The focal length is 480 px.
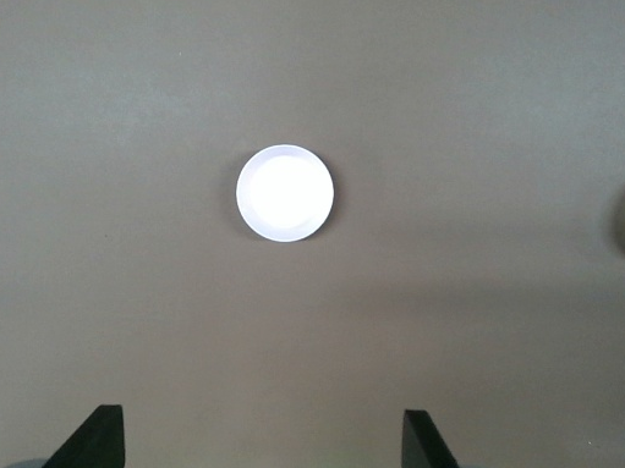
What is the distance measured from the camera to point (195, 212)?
631 millimetres

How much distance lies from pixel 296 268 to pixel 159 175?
8.66 inches

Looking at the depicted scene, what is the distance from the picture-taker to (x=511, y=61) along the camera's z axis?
2.009 ft

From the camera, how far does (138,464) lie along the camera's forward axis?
68.4 cm

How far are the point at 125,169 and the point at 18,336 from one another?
0.291m

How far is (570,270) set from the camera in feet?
2.142

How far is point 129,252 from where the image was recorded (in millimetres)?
636

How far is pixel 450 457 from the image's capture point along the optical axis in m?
0.119

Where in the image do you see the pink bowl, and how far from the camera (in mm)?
(286, 193), 629 mm

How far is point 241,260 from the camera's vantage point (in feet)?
2.107

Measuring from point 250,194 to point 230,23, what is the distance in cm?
21.3

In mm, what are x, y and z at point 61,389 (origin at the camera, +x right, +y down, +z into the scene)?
(-366, 227, 663)

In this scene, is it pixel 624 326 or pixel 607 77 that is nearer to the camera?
pixel 607 77

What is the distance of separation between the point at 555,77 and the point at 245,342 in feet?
1.753

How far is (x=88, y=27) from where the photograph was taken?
0.593 meters

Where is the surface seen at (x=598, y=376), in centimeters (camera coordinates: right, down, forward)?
(40.7, 20.4, 67.6)
